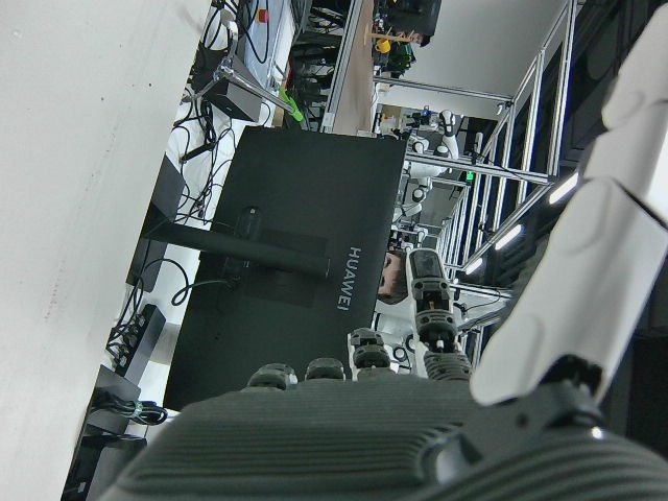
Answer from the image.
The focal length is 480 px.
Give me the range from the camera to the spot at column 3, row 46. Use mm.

404

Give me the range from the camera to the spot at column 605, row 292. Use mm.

95

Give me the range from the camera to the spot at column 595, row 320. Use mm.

95

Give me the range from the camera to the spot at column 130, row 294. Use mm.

816

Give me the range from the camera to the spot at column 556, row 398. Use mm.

89

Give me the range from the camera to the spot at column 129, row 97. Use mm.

592

